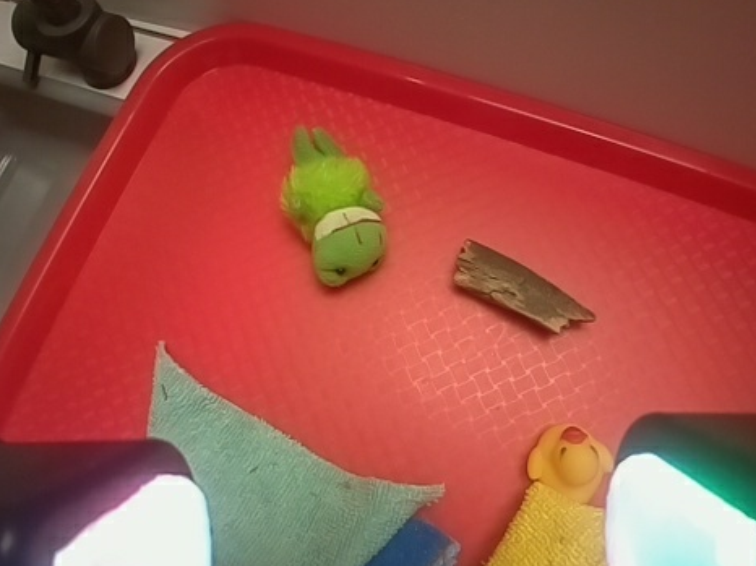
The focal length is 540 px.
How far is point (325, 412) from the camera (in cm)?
24.6
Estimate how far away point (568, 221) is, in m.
0.264
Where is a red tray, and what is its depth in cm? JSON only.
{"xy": [742, 292], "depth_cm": 24.8}
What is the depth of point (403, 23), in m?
0.260
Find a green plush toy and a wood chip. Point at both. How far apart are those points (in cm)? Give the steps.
Green plush toy: pixel (331, 200), depth ≈ 24.2 cm
Wood chip: pixel (485, 273), depth ≈ 24.5 cm
Difference across the image ≈ 7.7 cm
Depth difference = 24.5 - 24.2 = 0.3 cm
Distance = sqrt(difference across the image^2 + depth difference^2) = sqrt(7.7^2 + 0.3^2) = 7.7 cm
